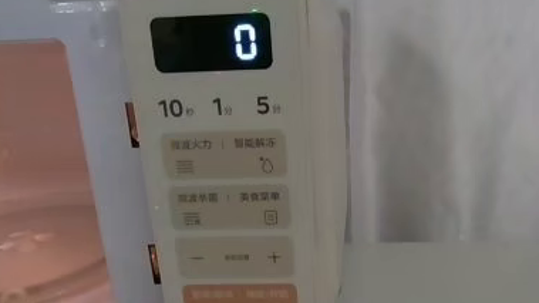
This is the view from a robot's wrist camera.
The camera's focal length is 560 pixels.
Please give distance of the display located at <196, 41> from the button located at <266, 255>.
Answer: My estimate is 10.7cm.
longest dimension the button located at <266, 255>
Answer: It comes to about 5.7cm.
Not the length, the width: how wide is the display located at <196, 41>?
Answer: I'd say 2.3cm.
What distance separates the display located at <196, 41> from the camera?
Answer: It's about 24.4cm away.
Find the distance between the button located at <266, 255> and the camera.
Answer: Looks like 27.9cm.
